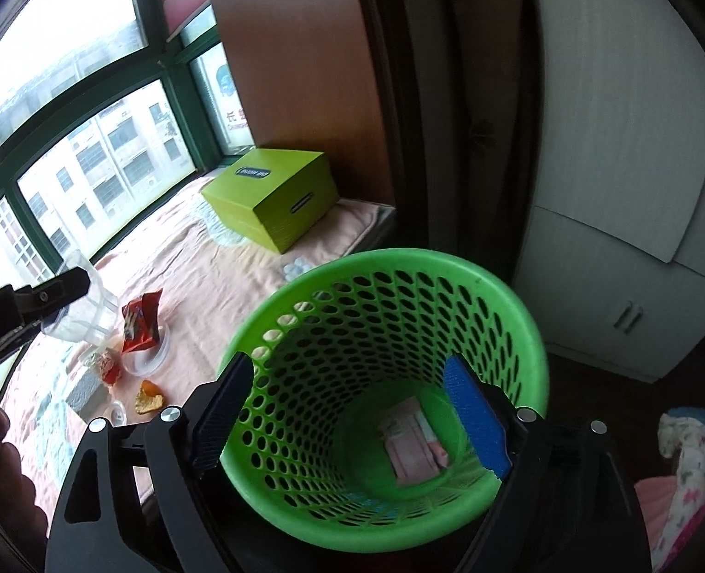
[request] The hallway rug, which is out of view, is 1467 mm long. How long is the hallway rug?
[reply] The hallway rug is 1467 mm long.
[request] I want to know how far the green basket at pixel <383, 277> is from the pink snack packet at pixel <416, 438>.
[reply] 23.1 cm
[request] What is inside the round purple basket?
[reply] The basket is green; a pink cloth-like item is inside.
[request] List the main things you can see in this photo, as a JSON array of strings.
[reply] ["basket with holes", "box", "folded pink item", "red packet", "clear plastic cup", "orange and brown scrap", "patterned cloth", "window", "cabinet", "black gripper"]
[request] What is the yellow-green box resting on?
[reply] A surface covered with a pale pink cloth.
